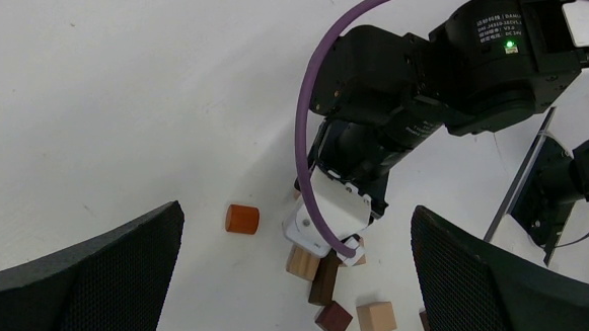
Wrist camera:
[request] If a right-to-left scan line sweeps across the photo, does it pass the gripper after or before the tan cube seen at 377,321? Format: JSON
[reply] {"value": "after"}
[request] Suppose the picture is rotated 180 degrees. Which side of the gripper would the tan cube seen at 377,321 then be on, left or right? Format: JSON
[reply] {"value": "left"}
